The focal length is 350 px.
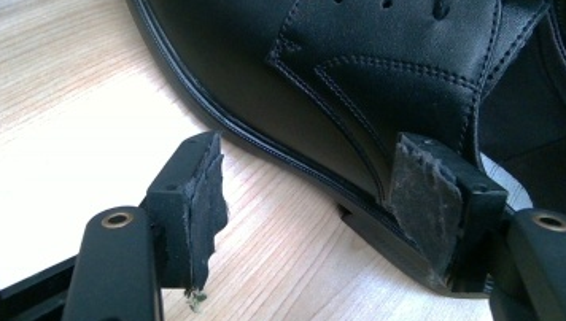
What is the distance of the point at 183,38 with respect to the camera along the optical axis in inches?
6.09

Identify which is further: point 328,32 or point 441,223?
point 328,32

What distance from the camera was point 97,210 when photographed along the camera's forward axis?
0.488ft

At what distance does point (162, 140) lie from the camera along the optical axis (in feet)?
0.545

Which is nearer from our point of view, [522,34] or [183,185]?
[183,185]

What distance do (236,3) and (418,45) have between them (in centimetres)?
7.1

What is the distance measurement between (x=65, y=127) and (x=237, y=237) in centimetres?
9.4

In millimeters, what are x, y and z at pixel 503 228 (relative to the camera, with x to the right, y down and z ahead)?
(46, 14, 73)

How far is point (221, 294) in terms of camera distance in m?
0.154

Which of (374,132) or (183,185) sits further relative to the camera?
(374,132)

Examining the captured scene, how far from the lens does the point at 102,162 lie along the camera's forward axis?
155 millimetres

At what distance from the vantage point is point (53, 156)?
5.88 inches

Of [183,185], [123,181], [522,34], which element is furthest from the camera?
[123,181]

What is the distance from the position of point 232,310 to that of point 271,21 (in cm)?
12.3

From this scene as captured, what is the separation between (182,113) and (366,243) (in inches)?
4.59

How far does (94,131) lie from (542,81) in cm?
19.4

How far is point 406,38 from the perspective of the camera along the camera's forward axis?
11.0 cm

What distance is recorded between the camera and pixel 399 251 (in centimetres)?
16.7

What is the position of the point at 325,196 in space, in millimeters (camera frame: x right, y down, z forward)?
(22, 19, 184)

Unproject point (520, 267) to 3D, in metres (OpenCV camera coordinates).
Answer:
(0.042, 0.019, 0.062)

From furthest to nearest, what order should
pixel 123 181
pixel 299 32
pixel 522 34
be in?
pixel 123 181 → pixel 299 32 → pixel 522 34

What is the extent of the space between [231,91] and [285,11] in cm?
4.4

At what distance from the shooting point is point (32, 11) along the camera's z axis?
16.5cm
